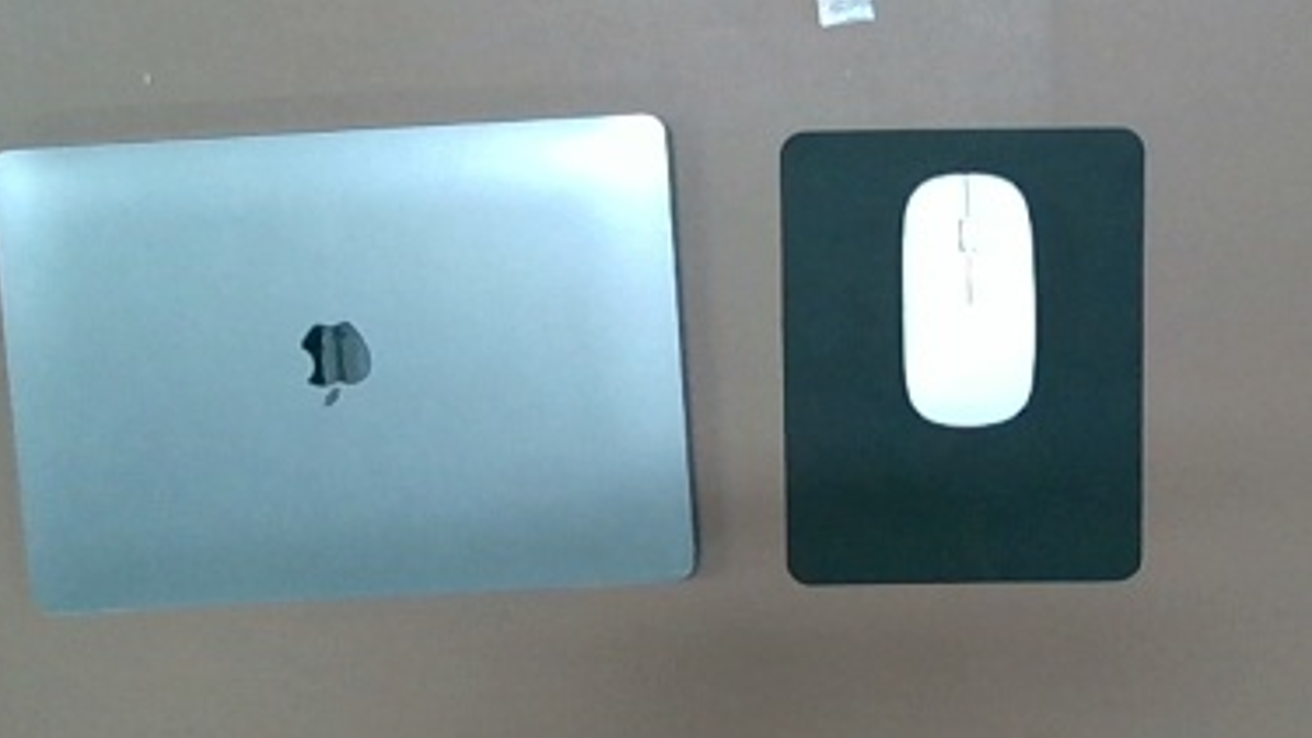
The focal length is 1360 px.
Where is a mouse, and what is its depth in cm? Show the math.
Pixel: (963, 295)
Endpoints: (969, 176), (969, 424)
Apparent size = 424 - 176 = 248 px
Actual size ≈ 11.3 cm
Distance from the camera = focal length · actual size / apparent size = 1360 · 11.3 / 248 = 62.0 cm
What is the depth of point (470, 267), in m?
0.602
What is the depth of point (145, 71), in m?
0.605
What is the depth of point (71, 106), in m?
0.606
